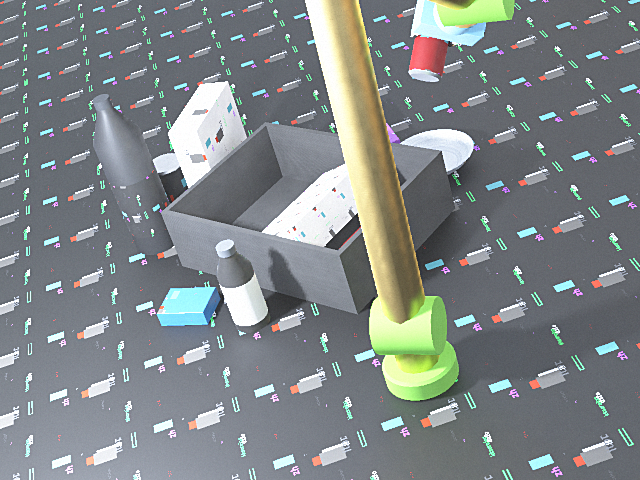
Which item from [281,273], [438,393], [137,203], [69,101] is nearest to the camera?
[438,393]

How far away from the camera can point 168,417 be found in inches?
72.78

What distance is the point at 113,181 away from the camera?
215.0 centimetres

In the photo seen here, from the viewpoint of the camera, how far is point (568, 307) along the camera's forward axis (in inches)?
71.48

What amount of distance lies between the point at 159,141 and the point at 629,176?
40.60 inches

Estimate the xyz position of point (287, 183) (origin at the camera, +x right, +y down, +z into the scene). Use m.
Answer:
(-0.062, -0.108, 2.310)

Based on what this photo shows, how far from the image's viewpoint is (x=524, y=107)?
7.600 ft

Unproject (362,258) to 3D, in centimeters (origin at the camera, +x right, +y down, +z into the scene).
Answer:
(6.7, 2.9, 191.6)

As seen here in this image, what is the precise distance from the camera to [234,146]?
7.529 ft

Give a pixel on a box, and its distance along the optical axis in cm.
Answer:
(188, 306), 202.3 cm

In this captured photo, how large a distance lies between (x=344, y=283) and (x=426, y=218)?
0.221 meters

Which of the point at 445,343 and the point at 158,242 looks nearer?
the point at 445,343

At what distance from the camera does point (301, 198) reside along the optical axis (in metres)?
2.128

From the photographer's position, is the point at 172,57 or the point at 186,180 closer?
the point at 186,180

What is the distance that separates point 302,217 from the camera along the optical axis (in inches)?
77.75

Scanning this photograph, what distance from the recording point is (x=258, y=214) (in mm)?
2247

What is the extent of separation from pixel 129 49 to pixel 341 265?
136.8cm

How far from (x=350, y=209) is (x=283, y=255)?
0.153 metres
